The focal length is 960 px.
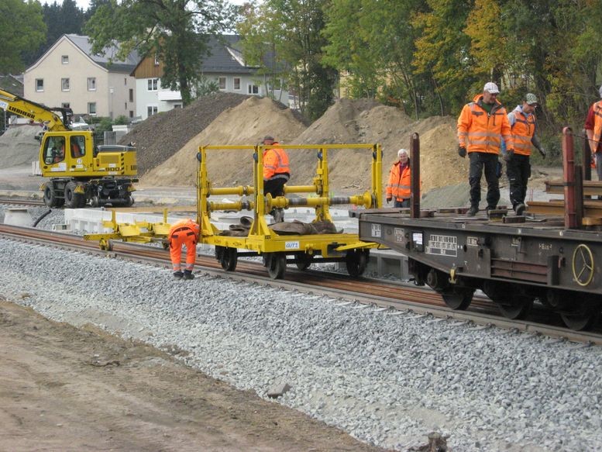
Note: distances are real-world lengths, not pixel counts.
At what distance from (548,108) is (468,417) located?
27.2m

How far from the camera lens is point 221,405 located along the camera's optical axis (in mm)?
8571

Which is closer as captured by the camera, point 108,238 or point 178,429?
point 178,429

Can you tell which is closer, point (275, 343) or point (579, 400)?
point (579, 400)

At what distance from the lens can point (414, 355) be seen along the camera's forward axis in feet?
30.2

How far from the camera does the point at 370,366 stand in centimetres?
928

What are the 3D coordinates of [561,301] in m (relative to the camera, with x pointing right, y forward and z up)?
(2.52, 9.27, -0.74)

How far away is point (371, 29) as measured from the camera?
1687 inches

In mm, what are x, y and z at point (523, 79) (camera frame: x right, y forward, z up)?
(7842, 33716, 5164)

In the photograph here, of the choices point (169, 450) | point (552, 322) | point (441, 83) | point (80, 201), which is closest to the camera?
point (169, 450)

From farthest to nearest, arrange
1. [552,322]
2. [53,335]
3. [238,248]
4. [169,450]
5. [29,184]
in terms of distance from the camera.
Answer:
[29,184]
[238,248]
[53,335]
[552,322]
[169,450]

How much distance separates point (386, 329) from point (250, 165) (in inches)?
1316

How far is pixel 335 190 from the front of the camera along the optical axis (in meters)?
35.4

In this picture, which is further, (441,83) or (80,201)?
(441,83)

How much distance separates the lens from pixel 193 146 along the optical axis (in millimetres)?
49252

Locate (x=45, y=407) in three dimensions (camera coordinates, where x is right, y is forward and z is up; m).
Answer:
(-2.19, 8.17, -1.55)

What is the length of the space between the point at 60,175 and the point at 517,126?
22090 millimetres

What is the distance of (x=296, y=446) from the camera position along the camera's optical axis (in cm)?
738

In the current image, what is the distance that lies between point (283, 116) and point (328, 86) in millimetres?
6346

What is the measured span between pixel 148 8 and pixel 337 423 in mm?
51211

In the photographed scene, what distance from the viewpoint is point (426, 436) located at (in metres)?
7.47

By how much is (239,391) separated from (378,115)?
106 ft

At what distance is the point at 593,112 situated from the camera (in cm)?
1107
